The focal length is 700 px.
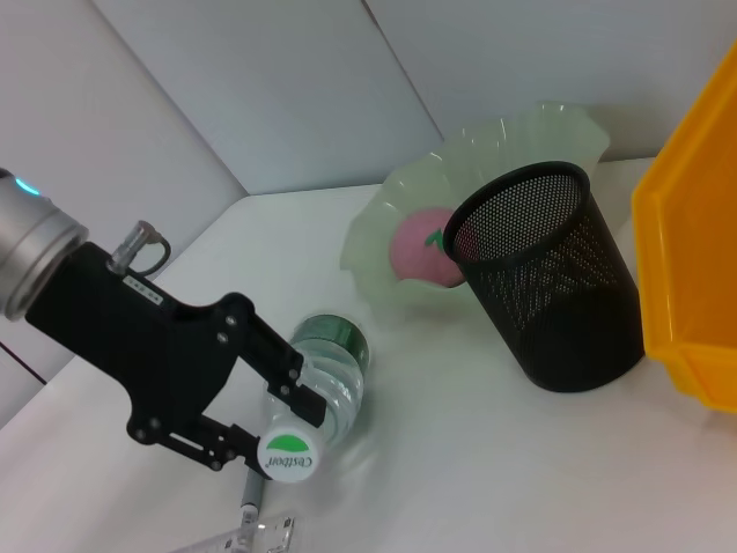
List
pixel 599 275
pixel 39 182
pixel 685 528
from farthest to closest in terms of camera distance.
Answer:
pixel 39 182, pixel 599 275, pixel 685 528

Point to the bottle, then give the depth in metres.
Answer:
(331, 374), 0.422 metres

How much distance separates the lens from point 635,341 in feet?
1.25

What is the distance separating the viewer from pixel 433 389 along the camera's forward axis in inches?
18.16

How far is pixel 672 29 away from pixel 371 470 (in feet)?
1.10

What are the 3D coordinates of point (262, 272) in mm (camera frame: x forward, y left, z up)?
(766, 116, 4)

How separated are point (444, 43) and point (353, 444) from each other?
336 millimetres

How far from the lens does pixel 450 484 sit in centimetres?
39.3

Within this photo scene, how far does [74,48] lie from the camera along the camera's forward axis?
33.81 inches

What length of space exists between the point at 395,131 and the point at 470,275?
14.61 inches

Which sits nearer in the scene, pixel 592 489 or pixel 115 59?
pixel 592 489

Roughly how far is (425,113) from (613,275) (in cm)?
34.2

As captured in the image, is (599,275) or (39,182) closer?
(599,275)

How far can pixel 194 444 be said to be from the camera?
0.42 m

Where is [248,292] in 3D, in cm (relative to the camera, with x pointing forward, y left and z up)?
(74.5, 12.8, -1.7)

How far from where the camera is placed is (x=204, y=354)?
1.148ft

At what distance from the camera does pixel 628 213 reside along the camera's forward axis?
1.603 feet

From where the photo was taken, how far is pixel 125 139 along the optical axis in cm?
90.6

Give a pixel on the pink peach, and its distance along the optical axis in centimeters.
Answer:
[417, 244], 51.3 centimeters
